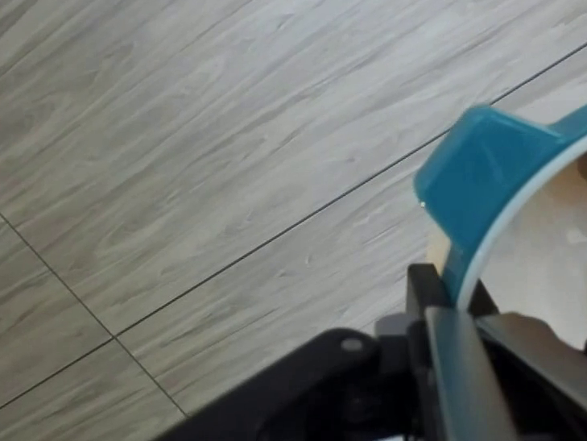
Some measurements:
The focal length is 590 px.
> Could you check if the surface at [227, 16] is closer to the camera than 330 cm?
yes
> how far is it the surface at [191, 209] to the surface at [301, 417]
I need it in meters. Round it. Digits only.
1.46
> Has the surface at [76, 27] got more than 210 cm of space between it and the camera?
no
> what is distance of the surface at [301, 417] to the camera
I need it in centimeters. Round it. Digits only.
9
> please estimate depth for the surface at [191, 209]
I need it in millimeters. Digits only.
1530
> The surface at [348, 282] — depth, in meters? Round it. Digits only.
1.57
